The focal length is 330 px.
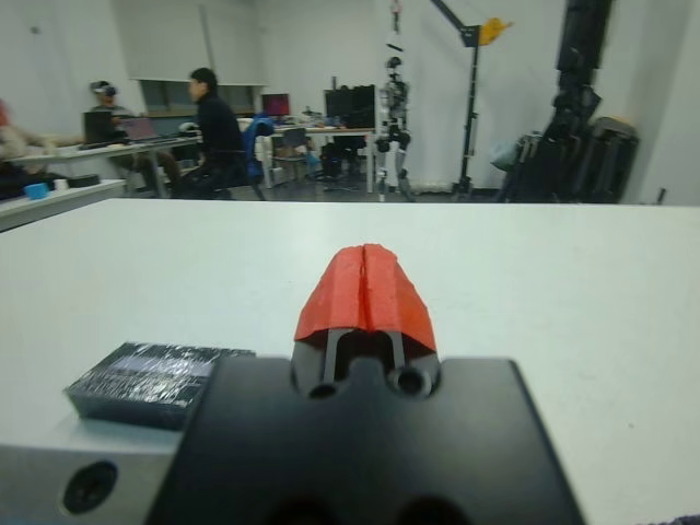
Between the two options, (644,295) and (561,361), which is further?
(644,295)

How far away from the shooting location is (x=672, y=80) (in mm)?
1915

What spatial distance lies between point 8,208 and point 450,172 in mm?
2903

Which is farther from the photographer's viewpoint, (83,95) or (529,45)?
(83,95)

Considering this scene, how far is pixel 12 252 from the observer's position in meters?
0.511

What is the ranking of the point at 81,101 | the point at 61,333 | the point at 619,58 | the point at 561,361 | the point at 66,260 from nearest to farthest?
1. the point at 561,361
2. the point at 61,333
3. the point at 66,260
4. the point at 619,58
5. the point at 81,101

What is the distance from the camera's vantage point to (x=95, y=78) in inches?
111.41

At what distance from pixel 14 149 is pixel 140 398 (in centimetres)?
294.7

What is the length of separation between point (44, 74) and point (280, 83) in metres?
2.293

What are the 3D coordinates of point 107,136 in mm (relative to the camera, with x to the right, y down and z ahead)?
(-2018, -1176, 2576)

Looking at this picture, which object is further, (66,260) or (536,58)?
(536,58)

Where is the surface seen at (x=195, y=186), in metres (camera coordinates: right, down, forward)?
(-1.175, -0.689, 2.318)

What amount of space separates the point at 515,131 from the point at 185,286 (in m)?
2.953

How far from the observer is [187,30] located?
11.147 ft

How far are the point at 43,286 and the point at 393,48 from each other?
10.168ft

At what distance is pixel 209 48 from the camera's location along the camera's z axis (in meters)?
3.617

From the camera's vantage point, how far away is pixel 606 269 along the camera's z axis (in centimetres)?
38.6

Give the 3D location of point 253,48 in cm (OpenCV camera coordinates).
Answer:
(-131.6, -288.0, 398.1)

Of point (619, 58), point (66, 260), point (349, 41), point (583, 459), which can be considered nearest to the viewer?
point (583, 459)

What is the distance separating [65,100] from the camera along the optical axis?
8.636ft

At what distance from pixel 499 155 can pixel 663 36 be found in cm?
117.3

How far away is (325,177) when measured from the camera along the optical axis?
369.4cm

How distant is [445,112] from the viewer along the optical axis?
9.184 ft
